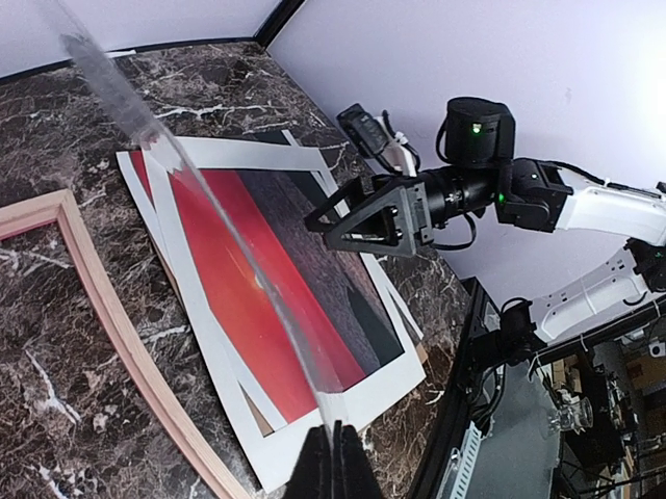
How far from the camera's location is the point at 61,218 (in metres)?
0.26

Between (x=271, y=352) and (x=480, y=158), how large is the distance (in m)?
0.29

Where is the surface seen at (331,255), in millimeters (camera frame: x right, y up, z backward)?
(10, -6, -483)

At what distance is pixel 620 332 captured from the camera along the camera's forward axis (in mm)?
607

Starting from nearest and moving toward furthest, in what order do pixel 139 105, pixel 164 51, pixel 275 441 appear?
pixel 275 441, pixel 139 105, pixel 164 51

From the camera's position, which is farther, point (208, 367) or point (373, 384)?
point (373, 384)

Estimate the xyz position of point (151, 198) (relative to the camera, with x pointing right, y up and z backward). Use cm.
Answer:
(-18.1, 5.5, -34.1)

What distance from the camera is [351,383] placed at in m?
0.40

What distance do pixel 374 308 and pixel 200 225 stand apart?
0.26 metres

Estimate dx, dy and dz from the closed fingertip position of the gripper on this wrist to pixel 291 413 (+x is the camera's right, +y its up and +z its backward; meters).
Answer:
(-0.035, -0.110, -0.242)

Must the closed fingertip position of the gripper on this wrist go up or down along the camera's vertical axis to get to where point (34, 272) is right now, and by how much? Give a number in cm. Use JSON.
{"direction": "up", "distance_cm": 3.5}

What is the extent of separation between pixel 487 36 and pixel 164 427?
28.99 inches

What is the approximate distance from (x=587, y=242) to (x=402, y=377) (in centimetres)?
48.2

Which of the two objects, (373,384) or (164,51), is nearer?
(373,384)

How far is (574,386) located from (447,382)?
11.468 ft

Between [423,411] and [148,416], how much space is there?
1.204ft

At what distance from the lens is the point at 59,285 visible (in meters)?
0.25

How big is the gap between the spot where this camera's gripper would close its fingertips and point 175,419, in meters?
0.22

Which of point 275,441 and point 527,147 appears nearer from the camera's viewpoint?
point 275,441

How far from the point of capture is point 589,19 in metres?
0.41

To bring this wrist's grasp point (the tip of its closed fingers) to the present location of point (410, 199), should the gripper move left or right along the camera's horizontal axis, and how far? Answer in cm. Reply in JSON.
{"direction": "right", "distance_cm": 7.2}

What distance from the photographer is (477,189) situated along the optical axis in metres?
0.35

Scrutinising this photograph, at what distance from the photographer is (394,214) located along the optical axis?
302 millimetres

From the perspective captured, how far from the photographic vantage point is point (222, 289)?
0.35m

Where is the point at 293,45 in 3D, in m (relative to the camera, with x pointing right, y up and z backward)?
(-0.067, 0.454, -0.699)

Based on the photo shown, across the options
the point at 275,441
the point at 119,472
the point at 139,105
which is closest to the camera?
the point at 119,472

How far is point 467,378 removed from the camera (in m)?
0.55
